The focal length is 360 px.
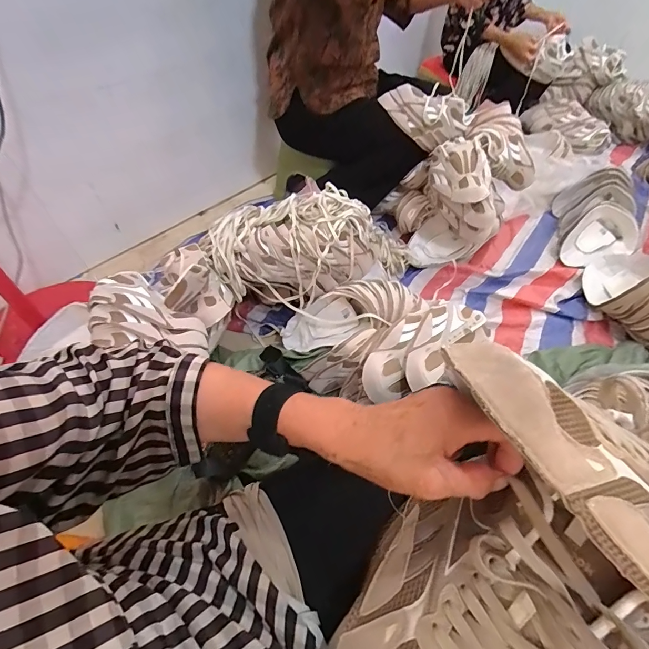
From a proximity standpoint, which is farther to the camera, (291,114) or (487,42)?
(487,42)

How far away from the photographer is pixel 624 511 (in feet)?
0.598

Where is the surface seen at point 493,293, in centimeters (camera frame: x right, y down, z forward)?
(50.4, -9.2, 107.5)

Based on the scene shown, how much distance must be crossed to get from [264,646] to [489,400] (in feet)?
0.790

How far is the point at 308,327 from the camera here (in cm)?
93.6

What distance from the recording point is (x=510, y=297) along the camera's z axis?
105.6cm

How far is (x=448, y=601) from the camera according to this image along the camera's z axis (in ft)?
0.754

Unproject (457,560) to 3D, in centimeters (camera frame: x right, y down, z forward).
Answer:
(9.0, 15.8, 24.2)

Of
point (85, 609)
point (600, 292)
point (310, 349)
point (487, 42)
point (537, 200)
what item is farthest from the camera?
point (487, 42)

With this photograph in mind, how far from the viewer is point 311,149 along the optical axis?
4.009 feet

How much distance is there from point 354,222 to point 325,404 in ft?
2.318

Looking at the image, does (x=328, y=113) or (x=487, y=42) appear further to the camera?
(x=487, y=42)

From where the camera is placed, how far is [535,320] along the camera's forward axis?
102.3 centimetres

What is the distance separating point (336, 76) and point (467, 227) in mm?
568

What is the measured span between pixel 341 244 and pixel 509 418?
2.421 ft

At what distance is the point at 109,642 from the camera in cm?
19.0

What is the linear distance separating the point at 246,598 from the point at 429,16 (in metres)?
2.233

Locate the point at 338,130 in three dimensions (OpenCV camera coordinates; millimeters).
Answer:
(46, -614, 1139)

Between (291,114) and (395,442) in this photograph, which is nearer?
(395,442)

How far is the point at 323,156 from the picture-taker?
124.5cm

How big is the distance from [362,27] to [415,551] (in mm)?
1128

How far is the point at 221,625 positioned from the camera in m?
0.259

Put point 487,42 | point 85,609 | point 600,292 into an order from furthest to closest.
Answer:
1. point 487,42
2. point 600,292
3. point 85,609
